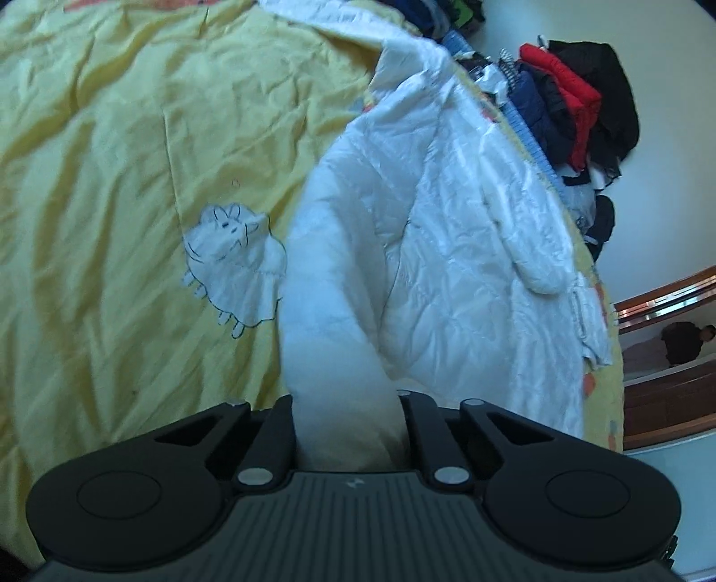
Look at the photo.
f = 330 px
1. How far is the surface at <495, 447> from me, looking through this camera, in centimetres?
6.7 cm.
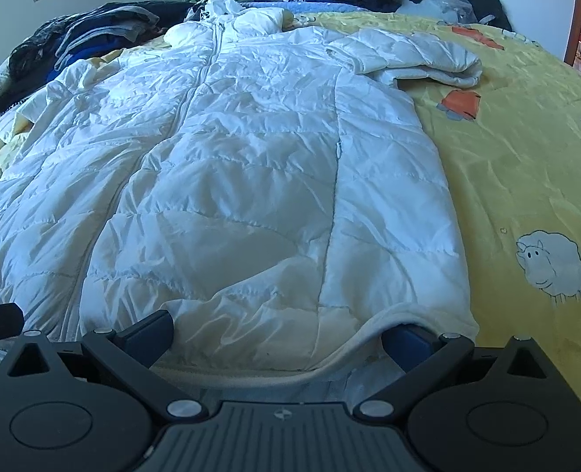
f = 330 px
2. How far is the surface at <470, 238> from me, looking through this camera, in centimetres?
22.0 cm.
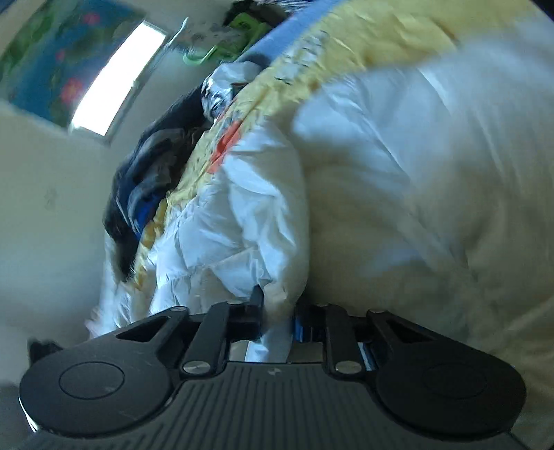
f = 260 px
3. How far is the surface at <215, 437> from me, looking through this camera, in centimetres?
3.6 cm.
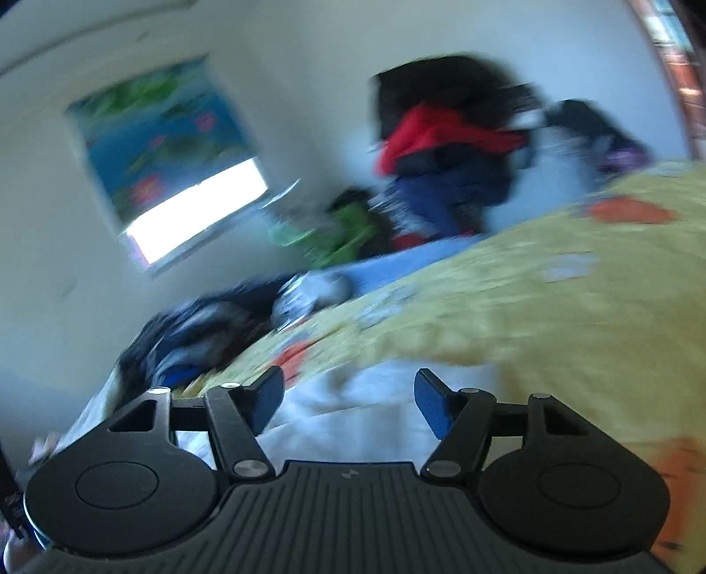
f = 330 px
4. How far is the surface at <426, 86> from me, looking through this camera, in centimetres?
121.9 cm.
